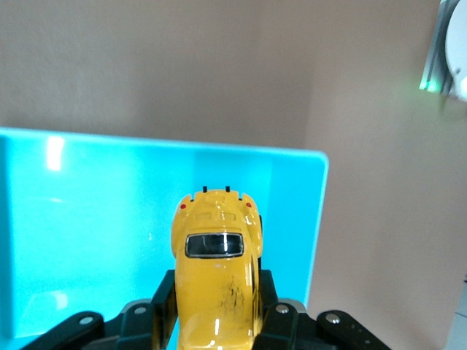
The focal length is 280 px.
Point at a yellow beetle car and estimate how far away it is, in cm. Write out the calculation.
Location: (216, 227)
Endpoints: (175, 268), (258, 268)
Apparent size = 258 − 175 = 83 px
True size ≈ 3.8 cm
Depth = focal length × true size / apparent size = 280 × 3.8 / 83 = 12.8 cm
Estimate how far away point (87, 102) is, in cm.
28.4
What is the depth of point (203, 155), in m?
0.34
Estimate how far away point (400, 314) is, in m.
0.53
